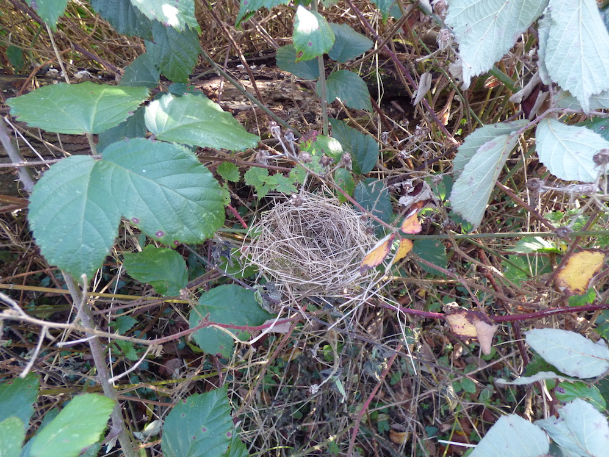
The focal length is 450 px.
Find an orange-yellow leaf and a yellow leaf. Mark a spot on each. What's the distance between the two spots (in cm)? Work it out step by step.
Orange-yellow leaf: pixel (580, 271), depth ≈ 37.2 cm
Yellow leaf: pixel (377, 254), depth ≈ 36.5 cm
Gap across the image ≈ 16.9 cm
Depth gap = 37.2 − 36.5 = 0.7 cm
Total distance = √(gap across the image² + depth gap²) = √(16.9² + 0.7²) = 16.9 cm
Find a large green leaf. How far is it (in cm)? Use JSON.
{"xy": [128, 193], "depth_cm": 31.3}
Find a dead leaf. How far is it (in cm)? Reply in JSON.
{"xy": [471, 325], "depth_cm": 38.4}
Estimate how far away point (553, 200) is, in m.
0.567
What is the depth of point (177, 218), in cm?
32.5
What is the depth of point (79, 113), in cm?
34.0
